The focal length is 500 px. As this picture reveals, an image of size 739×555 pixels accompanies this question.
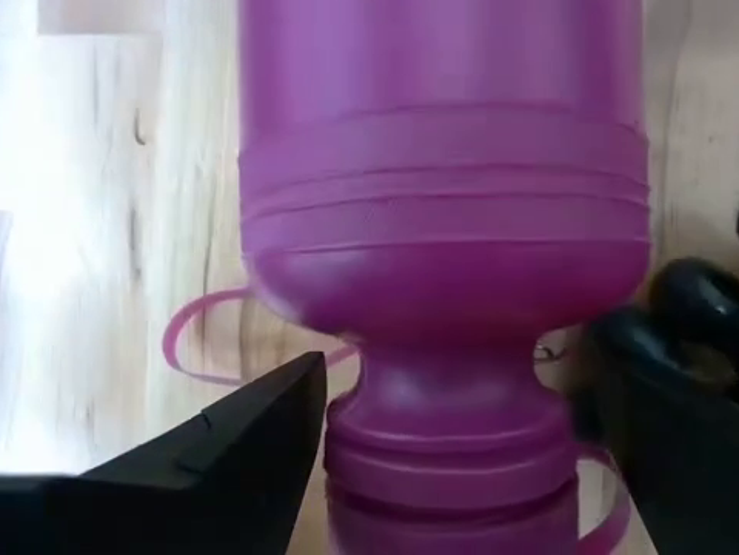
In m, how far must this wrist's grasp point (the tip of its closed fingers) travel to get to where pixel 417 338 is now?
0.033

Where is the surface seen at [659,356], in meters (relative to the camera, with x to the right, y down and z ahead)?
(0.059, 0.016, 0.095)

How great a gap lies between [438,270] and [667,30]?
0.099 m

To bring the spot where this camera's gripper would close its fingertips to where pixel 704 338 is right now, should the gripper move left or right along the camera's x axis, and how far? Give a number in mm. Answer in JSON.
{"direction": "right", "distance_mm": 47}

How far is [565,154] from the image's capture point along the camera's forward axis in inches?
2.88

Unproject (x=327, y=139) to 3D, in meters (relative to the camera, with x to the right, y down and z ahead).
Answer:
(-0.006, -0.021, 0.078)

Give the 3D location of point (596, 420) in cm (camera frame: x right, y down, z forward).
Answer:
(5.4, 3.4, 11.4)

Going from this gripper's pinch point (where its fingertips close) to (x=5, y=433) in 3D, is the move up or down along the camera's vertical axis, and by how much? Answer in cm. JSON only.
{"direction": "down", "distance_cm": 3.0}

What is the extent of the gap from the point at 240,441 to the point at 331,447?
0.99 inches

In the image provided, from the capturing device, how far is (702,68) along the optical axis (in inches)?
4.52

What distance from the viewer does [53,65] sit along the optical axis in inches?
6.49

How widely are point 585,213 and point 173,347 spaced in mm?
125

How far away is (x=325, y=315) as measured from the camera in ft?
0.268

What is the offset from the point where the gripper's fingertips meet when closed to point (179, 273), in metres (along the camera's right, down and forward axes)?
(-0.076, -0.021, 0.045)

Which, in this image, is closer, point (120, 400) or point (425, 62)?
point (425, 62)

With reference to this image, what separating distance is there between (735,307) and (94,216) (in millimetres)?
172

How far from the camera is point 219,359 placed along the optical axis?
0.149 m

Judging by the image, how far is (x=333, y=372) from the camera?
13.9 cm

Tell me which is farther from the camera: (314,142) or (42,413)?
(42,413)

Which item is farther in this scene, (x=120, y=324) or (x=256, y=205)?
(x=120, y=324)

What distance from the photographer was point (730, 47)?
0.371ft

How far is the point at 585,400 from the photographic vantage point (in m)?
0.118

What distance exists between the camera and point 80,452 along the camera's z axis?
0.162m
